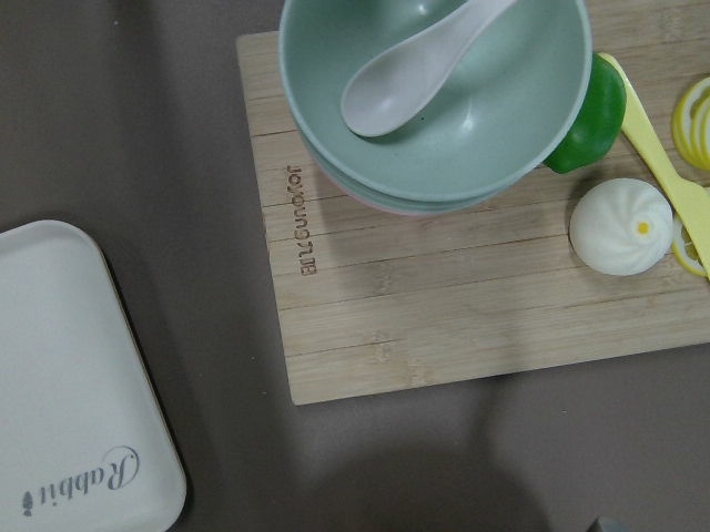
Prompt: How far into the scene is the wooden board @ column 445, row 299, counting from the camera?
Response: ~13.1 in

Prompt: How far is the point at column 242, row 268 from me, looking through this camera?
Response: ~13.6 in

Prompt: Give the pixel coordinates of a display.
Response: There isn't a display in this view.

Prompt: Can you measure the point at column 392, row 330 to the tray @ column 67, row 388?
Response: ~8.8 in

